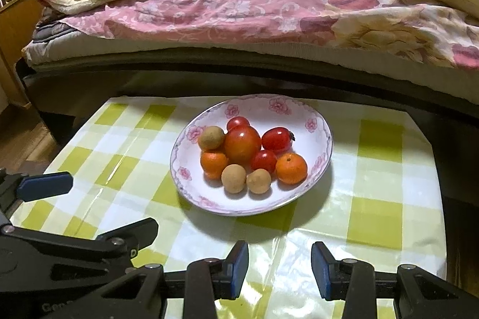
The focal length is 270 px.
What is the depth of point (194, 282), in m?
0.079
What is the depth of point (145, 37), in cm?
32.0
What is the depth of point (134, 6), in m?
0.328
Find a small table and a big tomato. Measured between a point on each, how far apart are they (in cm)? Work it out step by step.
Small table: at (378, 169), depth ≈ 29.3 cm
Big tomato: at (242, 144), depth ≈ 28.3 cm
Offset across the image ≈ 15.5 cm
Depth offset = 29.3 - 28.3 = 1.0 cm
Straight-line distance = sqrt(offset across the image^2 + depth offset^2) = sqrt(15.5^2 + 1.0^2) = 15.5 cm
